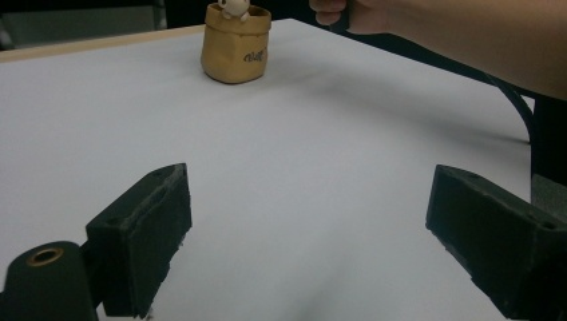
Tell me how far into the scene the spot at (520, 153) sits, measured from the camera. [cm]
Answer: 33.5 centimeters.
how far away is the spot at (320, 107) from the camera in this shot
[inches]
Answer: 13.5 inches.
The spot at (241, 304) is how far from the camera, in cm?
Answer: 15.4 centimeters.
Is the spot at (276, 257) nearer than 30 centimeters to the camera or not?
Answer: Yes.
